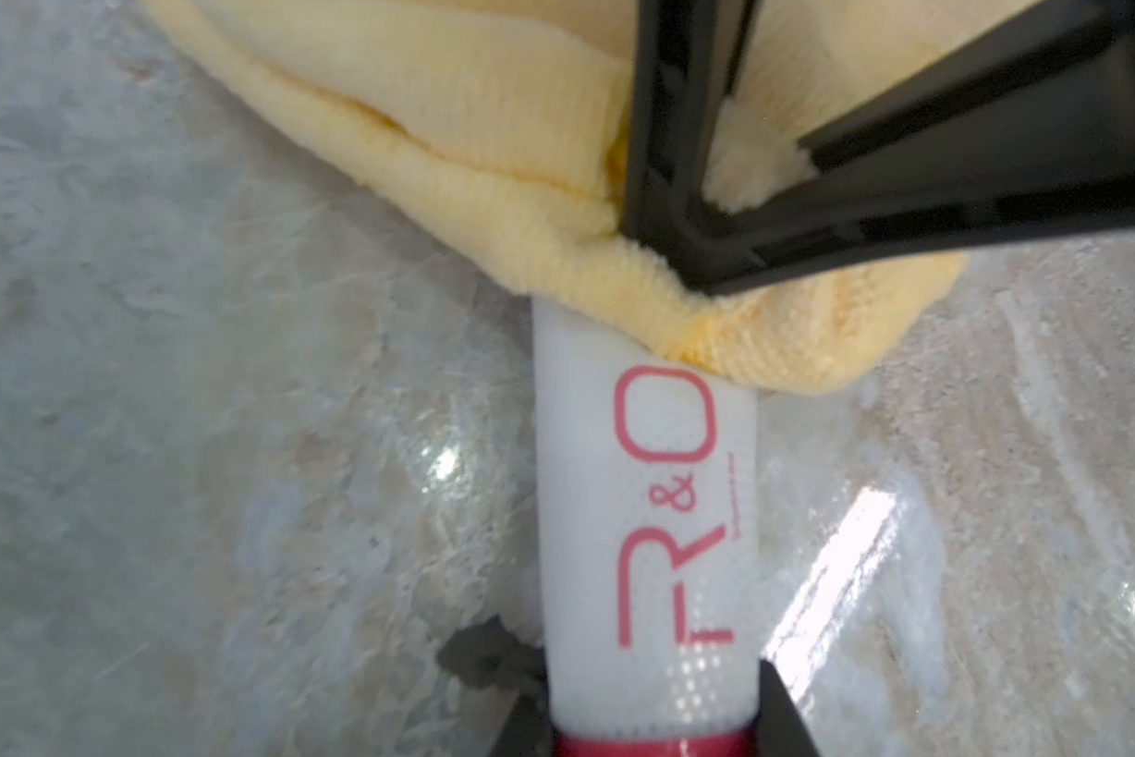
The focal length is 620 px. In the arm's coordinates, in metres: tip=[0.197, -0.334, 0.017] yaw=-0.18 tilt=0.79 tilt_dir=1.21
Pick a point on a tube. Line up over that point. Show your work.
Tube: pixel (646, 518)
Spot straight below the gripper: (658, 678)
Offset right in the image ≈ -0.005 m
Offset up in the image ≈ 0.022 m
Image right, in the arm's axes = (cos(yaw), sin(yaw)) = (cos(-0.18), sin(-0.18)) = (0.984, -0.179)
Image up, in the arm's axes = (-sin(yaw), cos(yaw)) = (0.179, 0.984)
Move = offset right × image right + offset up × image up = -0.005 × (0.984, -0.179) + 0.022 × (0.179, 0.984) = (-0.001, 0.023) m
Goal = tip + move = (0.197, -0.334) + (-0.001, 0.023) = (0.196, -0.311) m
Distance to move = √((-0.001)² + 0.023²) = 0.023 m
Already lined up (within 0.02 m)? 0.023 ≥ 0.02, so no
